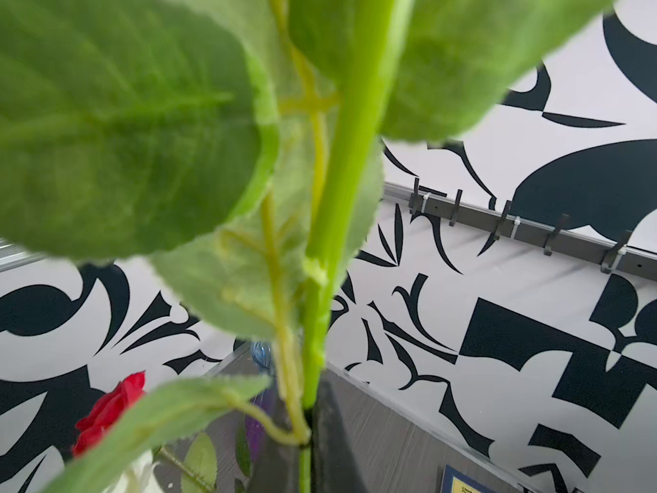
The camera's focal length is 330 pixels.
point column 633, row 467 depth	653 mm
point column 535, row 170 depth	580 mm
point column 626, row 151 depth	519 mm
